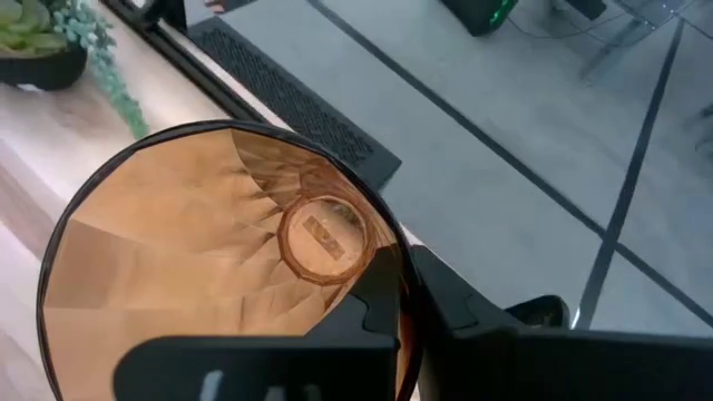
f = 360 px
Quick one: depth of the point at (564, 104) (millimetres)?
2303 mm
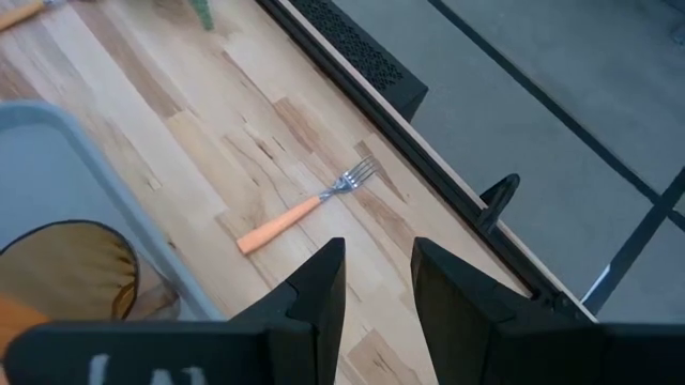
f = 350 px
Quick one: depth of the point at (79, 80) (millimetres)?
447 mm
